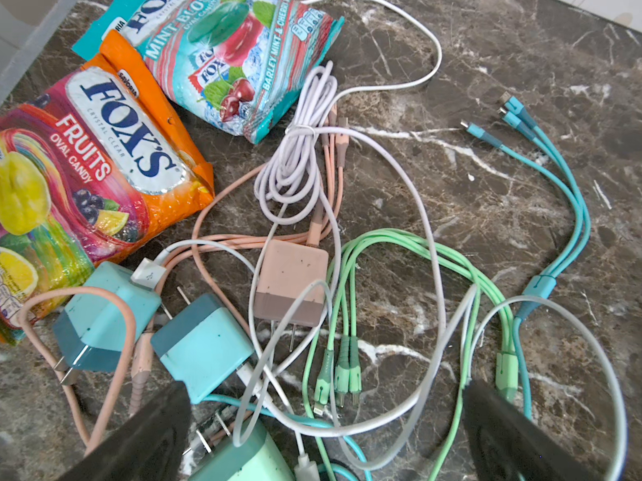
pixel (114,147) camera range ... 17.4 cm.
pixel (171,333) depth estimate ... 16.1 cm.
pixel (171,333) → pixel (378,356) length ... 13.1 cm.
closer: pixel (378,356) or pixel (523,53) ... Pixel (378,356).
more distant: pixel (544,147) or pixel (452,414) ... Pixel (544,147).
